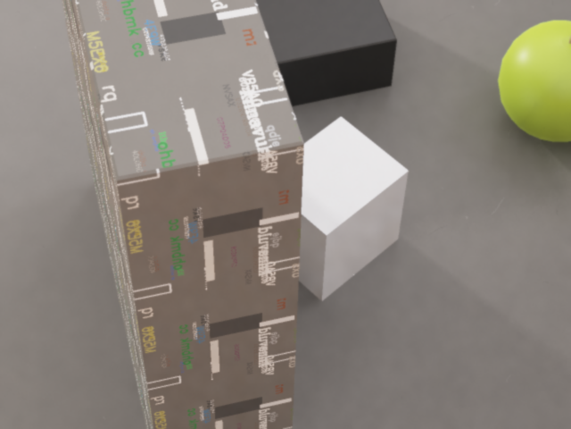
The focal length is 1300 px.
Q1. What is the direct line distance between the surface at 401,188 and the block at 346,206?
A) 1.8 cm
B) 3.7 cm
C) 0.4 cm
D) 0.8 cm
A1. B

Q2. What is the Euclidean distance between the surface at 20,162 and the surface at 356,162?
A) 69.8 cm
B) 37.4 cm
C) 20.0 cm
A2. C

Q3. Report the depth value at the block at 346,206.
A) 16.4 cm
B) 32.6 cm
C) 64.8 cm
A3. C

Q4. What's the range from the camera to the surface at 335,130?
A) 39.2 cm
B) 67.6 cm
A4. B

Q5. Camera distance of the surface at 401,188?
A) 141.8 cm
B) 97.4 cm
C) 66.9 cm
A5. C

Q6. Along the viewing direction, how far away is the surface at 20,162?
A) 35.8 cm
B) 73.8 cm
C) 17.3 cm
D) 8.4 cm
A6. B

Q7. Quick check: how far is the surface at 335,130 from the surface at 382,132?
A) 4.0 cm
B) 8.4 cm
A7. B

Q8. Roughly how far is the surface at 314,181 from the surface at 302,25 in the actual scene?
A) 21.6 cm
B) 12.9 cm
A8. B

